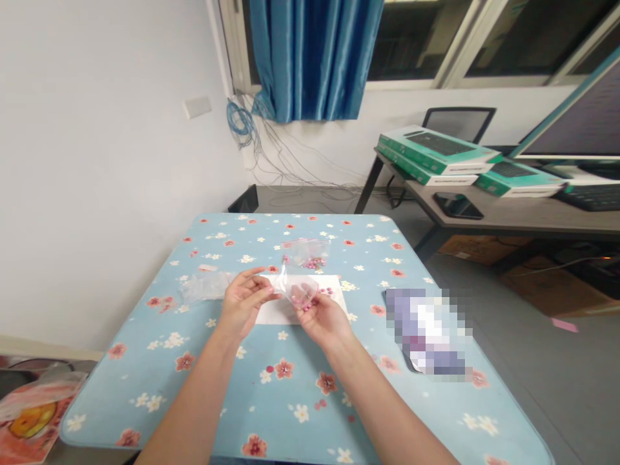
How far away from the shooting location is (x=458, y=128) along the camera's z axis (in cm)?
175.1

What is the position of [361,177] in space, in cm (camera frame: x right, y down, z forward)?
(50.1, -76.4, 228.3)

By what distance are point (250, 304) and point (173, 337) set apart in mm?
192

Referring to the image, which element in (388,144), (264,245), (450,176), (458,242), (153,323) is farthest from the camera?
(458,242)

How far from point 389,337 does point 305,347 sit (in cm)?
14.2

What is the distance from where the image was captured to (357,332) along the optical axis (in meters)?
0.368

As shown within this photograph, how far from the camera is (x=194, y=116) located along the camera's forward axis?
0.940 m

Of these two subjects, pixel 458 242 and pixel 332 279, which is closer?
pixel 332 279

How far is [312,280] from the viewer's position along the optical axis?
0.374 meters

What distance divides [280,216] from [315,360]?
466 millimetres

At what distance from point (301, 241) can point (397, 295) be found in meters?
0.250

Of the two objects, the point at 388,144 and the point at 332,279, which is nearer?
the point at 332,279

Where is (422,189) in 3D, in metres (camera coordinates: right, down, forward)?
(0.344, -0.179, 0.724)

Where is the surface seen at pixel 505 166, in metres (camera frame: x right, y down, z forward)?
(0.628, -0.290, 0.805)

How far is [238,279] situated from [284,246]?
0.225m

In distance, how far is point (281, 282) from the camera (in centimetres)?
30.6

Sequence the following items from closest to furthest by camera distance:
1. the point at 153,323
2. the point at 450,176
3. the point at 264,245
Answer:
the point at 153,323
the point at 264,245
the point at 450,176

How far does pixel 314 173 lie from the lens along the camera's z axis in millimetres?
2169

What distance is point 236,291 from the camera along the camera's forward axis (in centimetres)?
29.6

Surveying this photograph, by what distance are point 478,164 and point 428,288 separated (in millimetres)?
559

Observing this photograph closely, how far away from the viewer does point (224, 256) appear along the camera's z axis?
480 mm

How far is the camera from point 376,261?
51.6cm
